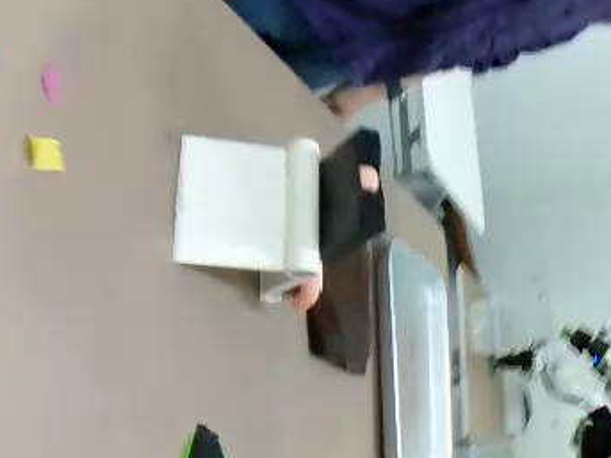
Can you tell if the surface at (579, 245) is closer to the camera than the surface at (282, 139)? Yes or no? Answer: no
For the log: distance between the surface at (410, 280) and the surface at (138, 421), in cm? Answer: roughly 62.1 centimeters
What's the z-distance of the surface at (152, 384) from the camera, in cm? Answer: The depth is 42.8 centimeters.
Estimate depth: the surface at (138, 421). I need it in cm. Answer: Close to 40.8 centimeters.
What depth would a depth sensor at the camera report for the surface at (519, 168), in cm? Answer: Approximately 345.3 centimeters.
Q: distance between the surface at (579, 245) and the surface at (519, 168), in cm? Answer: Best guess: 55.9 centimeters.
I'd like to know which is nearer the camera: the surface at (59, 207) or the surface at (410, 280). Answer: Closer: the surface at (59, 207)
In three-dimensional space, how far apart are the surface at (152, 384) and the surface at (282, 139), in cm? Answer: Looks like 31.4 centimeters.
